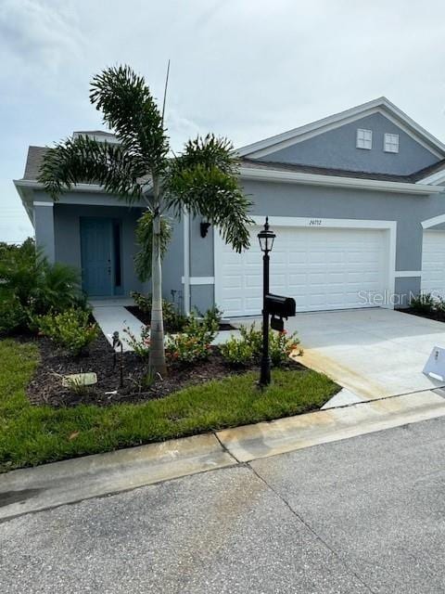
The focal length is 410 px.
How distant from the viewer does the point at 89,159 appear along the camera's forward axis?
5.23 meters

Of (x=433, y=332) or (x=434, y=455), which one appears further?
(x=433, y=332)

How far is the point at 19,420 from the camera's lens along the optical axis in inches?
157

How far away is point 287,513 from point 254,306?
275 inches

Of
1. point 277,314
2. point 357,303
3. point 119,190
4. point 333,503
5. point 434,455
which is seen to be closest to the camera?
point 333,503

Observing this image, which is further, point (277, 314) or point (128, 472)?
point (277, 314)

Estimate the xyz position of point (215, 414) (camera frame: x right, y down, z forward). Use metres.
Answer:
(-0.07, 1.21, 4.19)

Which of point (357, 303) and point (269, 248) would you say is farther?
point (357, 303)

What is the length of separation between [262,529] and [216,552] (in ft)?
1.16

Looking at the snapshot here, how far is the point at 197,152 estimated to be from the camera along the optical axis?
5.26 m

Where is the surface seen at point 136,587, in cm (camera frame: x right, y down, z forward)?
(-45, 153, 213)

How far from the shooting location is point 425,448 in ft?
12.2

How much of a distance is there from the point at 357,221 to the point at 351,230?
296 millimetres

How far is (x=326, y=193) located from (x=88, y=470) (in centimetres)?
847

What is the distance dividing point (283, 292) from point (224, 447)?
6533 mm

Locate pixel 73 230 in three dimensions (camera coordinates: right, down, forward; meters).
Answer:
(-4.40, -1.96, 11.98)

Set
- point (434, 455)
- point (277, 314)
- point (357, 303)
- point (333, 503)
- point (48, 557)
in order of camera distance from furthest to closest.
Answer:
point (357, 303) → point (277, 314) → point (434, 455) → point (333, 503) → point (48, 557)

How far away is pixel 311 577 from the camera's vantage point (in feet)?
7.18

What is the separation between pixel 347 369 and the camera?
5898 millimetres

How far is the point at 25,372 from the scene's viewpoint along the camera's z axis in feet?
18.2

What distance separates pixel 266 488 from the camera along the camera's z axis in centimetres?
306

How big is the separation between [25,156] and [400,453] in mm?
14363

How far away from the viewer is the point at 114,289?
12.8m
